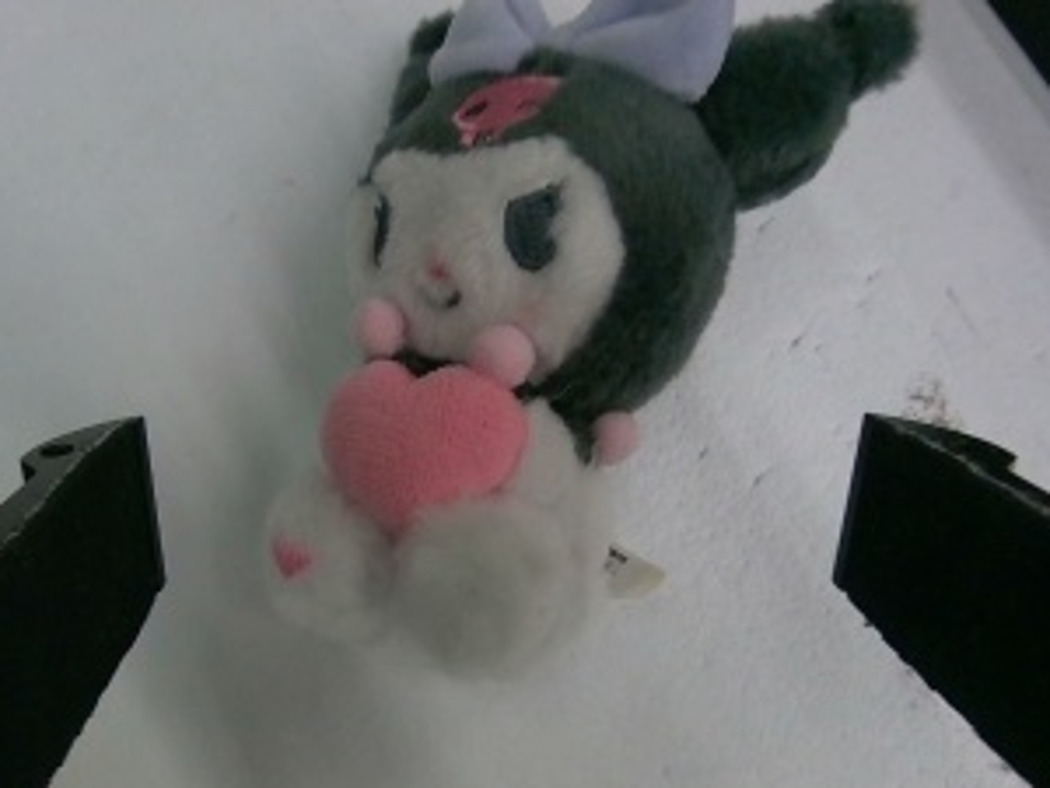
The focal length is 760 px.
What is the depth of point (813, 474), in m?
0.165
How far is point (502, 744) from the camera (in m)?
0.145
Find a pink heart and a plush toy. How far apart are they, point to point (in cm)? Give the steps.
Pink heart: pixel (425, 436), depth ≈ 10.3 cm
Plush toy: pixel (589, 138), depth ≈ 10.7 cm
Gap in the image plane ≈ 4.8 cm
Depth gap = 10.7 − 10.3 = 0.4 cm
Total distance = √(gap in the image plane² + depth gap²) = √(4.8² + 0.4²) = 4.8 cm
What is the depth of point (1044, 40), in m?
0.191
